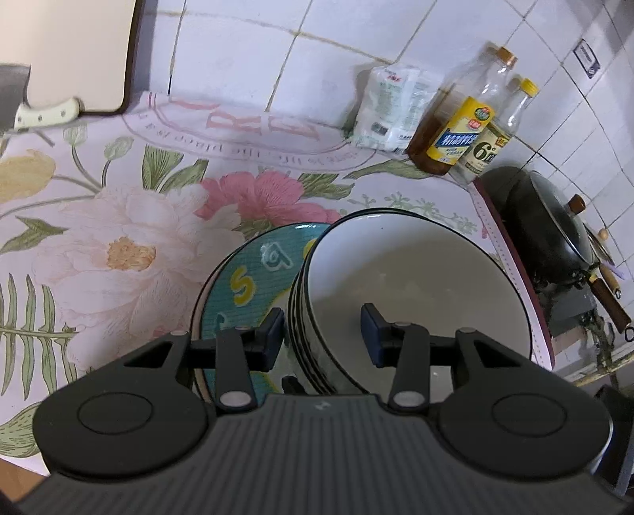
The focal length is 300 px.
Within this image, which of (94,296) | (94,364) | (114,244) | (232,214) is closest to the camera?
(94,364)

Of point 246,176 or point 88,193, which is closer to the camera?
point 88,193

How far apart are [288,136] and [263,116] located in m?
0.052

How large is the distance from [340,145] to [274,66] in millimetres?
152

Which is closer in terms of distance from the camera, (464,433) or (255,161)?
(464,433)

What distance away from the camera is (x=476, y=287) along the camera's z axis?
163mm

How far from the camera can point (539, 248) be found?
0.450 meters

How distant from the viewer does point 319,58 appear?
0.345 meters

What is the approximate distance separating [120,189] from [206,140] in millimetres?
122

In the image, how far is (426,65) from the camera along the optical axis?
0.366m

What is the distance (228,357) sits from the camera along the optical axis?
0.079m

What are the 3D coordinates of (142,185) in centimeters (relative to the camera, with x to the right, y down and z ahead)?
(-17.7, -6.0, 25.4)

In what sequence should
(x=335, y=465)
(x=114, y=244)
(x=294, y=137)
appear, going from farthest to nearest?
1. (x=294, y=137)
2. (x=114, y=244)
3. (x=335, y=465)

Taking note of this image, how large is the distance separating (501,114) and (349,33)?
297 millimetres

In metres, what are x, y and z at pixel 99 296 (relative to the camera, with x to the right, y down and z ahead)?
(-0.174, 0.041, 0.185)

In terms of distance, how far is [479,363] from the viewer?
0.068 meters

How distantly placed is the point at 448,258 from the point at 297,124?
32.1cm

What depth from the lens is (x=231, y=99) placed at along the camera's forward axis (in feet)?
1.231

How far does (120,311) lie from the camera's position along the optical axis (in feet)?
0.614

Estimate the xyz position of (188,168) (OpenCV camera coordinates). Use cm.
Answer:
(-14.0, -8.2, 28.8)

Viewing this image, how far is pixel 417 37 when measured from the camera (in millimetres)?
324

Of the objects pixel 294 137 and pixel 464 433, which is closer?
pixel 464 433

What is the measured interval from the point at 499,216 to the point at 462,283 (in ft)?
1.453
